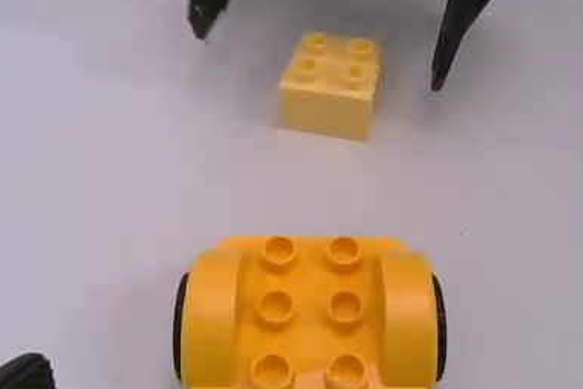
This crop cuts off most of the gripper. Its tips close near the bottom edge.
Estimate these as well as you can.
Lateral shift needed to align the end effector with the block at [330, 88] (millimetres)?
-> 4 millimeters to the left
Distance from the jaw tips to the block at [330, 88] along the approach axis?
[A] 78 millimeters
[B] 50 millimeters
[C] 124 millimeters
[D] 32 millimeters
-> [C] 124 millimeters
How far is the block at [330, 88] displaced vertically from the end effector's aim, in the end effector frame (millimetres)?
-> 8 millimeters up
